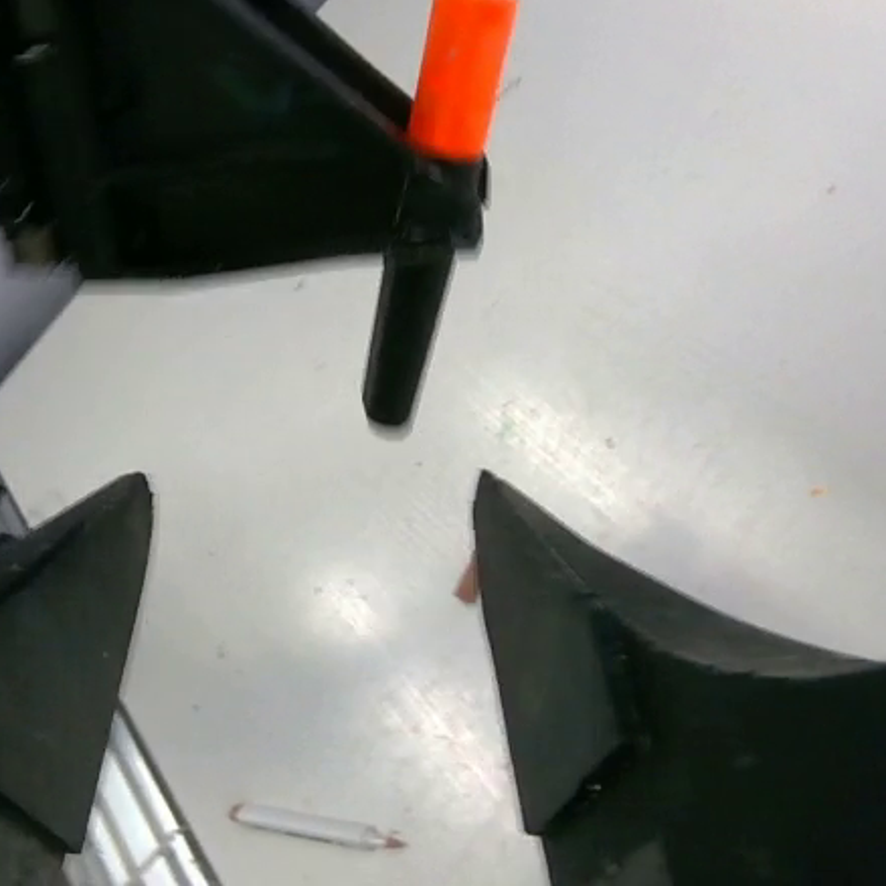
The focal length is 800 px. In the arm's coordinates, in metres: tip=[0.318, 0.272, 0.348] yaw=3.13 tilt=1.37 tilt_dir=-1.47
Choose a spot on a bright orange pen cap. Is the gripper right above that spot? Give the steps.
Bright orange pen cap: at (472, 21)
Where the gripper would land: (642, 685)
Offset right in the picture ≈ 0.046 m, ignoring height (the point only appears left of the landing spot because of the viewpoint)
Offset up in the picture ≈ 0.081 m
Picture right, in the arm's axes = (cos(yaw), sin(yaw)) = (cos(3.13), sin(3.13)) = (-1.000, 0.012)
Picture up, in the arm's axes = (-sin(yaw), cos(yaw)) = (-0.012, -1.000)
Move = offset right × picture right + offset up × picture up = 0.046 × (-1.000, 0.012) + 0.081 × (-0.012, -1.000) = (-0.047, -0.080) m
New position = tip + move = (0.318, 0.272) + (-0.047, -0.080) = (0.271, 0.192) m
Length of the move = √((-0.047)² + (-0.080)²) = 0.093 m
Lined up (within 0.02 m)? 0.093 ≥ 0.02, so no
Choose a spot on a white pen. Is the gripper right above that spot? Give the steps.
White pen: at (261, 816)
Where the gripper would land: (642, 685)
Offset right in the picture ≈ -0.234 m
Offset up in the picture ≈ -0.065 m
Picture right, in the arm's axes = (cos(yaw), sin(yaw)) = (cos(3.13), sin(3.13)) = (-1.000, 0.012)
Picture up, in the arm's axes = (-sin(yaw), cos(yaw)) = (-0.012, -1.000)
Move = offset right × picture right + offset up × picture up = -0.234 × (-1.000, 0.012) + (-0.065) × (-0.012, -1.000) = (0.235, 0.062) m
New position = tip + move = (0.318, 0.272) + (0.235, 0.062) = (0.553, 0.334) m
Length of the move = √(0.235² + 0.062²) = 0.243 m
Lined up (within 0.02 m)? 0.243 ≥ 0.02, so no
